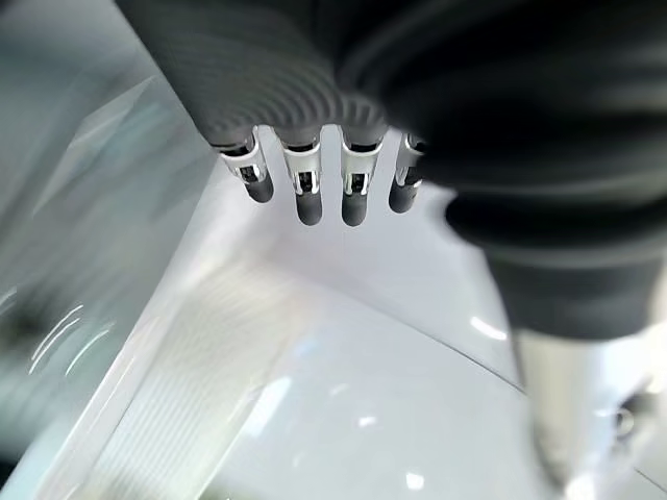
The point at (x=619, y=375) or the point at (x=503, y=305), farther from camera?
point at (x=619, y=375)

Between the point at (x=334, y=82) and the point at (x=560, y=173), how far is it (cm)? Digits only.
4.9

Hey, which is nearer the camera, the point at (x=599, y=370) or the point at (x=560, y=173)?
point at (x=560, y=173)

